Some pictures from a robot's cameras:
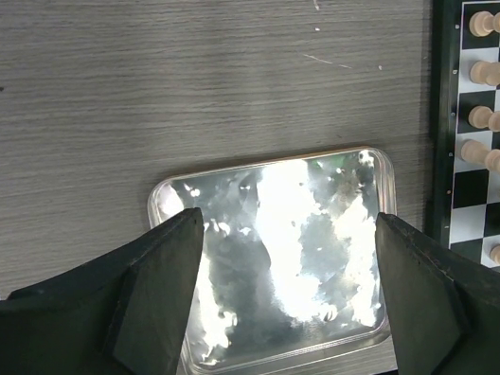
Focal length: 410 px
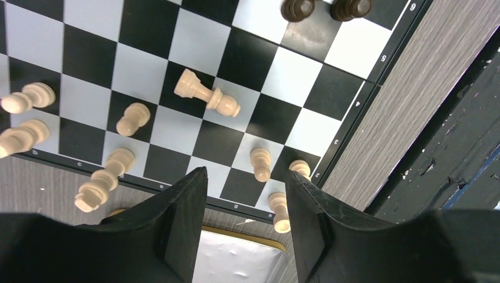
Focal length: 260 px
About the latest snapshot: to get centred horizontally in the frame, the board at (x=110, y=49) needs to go right.
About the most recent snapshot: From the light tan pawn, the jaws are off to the right as seen in the photo.
